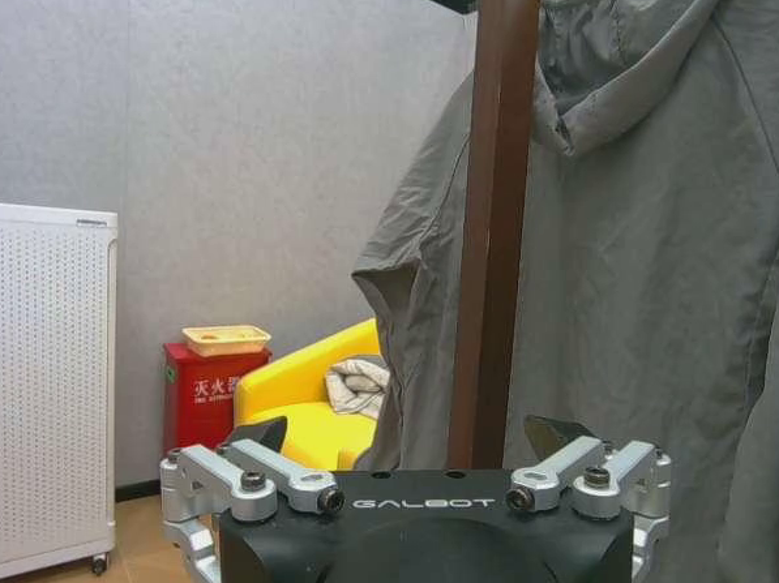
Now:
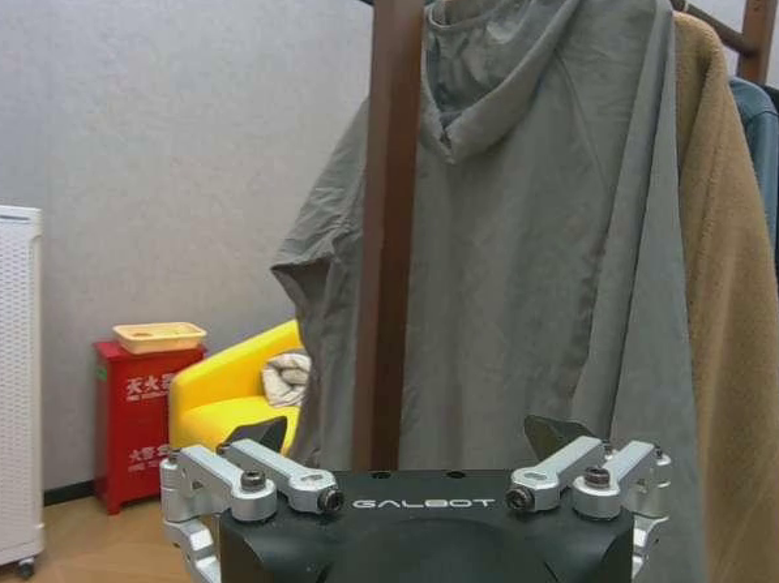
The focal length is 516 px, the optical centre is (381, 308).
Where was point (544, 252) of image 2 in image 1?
[691, 260]
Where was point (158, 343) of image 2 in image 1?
[225, 346]
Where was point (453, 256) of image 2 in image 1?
[564, 264]
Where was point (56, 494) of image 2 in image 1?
[126, 492]
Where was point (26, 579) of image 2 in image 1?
[99, 575]
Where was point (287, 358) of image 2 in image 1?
[351, 363]
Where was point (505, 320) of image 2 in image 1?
[636, 340]
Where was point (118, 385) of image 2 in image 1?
[186, 387]
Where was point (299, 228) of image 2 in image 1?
[383, 231]
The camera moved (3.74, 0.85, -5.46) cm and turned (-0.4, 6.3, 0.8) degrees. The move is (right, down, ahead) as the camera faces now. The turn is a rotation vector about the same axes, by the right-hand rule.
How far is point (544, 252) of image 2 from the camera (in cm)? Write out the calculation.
Same point in image 1: (691, 260)
Lens distortion: small
Without the rotation = (691, 260) rotated by (0.4, -6.3, -0.8) degrees = (618, 255)
Disparity in x = 618 - 544 = 74 px
Pixels from centre = 618 - 381 = 237 px
Depth = (focal length × move right - pixels from centre × move ahead) / disparity = (516 × 3.74 - 237 × (-5.46)) / 74 = (1929.84 - (-1294.02)) / 74 = 3223.86 / 74 = 43.6 cm
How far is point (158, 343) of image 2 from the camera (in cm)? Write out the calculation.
Same point in image 1: (225, 346)
Lens distortion: small
Without the rotation = (225, 346) rotated by (0.4, -6.3, -0.8) degrees = (161, 347)
Disparity in y = 347 - 343 = 4 px, too small to triangulate
Depth by eye ≈ 169.9 cm
